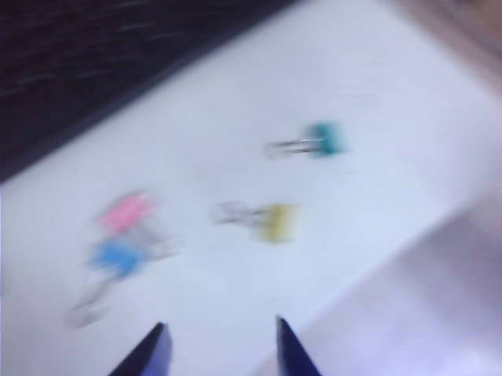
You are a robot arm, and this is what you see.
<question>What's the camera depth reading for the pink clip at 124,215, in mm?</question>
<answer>233 mm</answer>
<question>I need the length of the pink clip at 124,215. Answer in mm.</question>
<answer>33 mm</answer>
